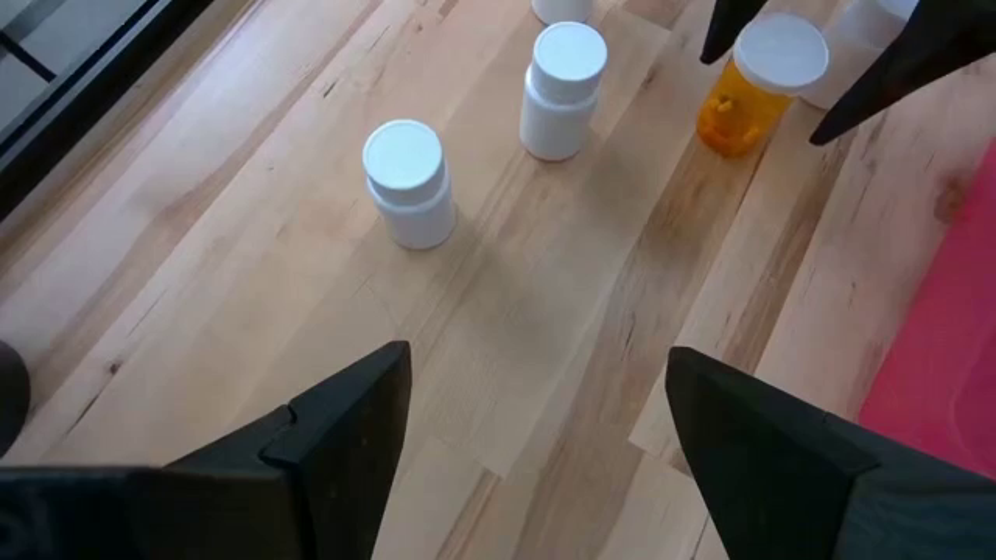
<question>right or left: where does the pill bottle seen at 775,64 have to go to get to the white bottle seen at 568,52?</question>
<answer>left</answer>
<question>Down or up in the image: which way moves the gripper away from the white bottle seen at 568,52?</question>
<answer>down</answer>
